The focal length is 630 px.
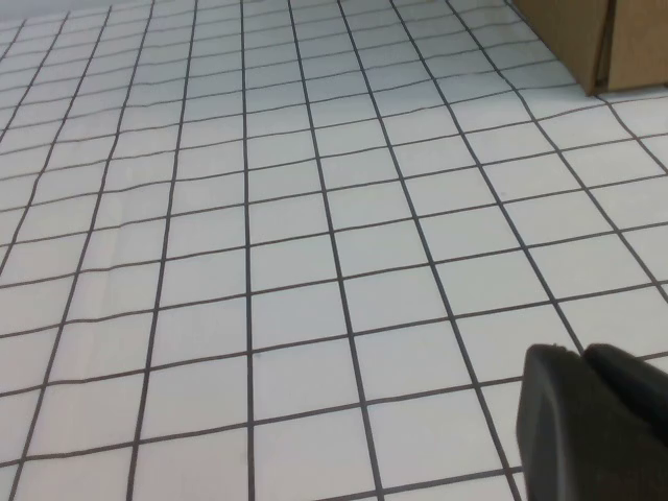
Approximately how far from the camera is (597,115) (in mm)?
401

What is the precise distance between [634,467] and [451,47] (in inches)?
18.58

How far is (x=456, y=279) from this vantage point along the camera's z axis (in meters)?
0.309

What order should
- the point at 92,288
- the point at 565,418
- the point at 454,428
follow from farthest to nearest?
the point at 92,288, the point at 454,428, the point at 565,418

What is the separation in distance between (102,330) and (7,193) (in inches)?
6.55

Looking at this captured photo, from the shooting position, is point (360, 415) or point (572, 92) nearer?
point (360, 415)

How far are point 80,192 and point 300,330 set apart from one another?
0.662 feet

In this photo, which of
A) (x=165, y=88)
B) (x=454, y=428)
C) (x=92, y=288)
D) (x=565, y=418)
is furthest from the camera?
(x=165, y=88)

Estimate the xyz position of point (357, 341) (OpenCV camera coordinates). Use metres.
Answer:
(0.010, 0.038, 0.287)

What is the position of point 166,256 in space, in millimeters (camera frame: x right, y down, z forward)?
(-93, -1, 351)

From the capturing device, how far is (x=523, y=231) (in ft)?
1.079

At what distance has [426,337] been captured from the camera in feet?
0.929

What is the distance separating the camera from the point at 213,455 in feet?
0.827

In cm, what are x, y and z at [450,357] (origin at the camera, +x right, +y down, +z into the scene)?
(4.9, 4.3, 27.3)

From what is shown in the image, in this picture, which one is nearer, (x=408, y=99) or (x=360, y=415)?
(x=360, y=415)

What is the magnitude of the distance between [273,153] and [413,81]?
0.416ft

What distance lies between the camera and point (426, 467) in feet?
0.774

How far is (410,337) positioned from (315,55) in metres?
0.324

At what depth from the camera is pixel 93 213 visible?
39.1 cm

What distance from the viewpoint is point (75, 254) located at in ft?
1.189

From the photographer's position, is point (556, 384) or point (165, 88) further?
point (165, 88)

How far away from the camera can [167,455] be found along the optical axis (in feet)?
0.836

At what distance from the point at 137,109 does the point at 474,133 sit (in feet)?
0.851
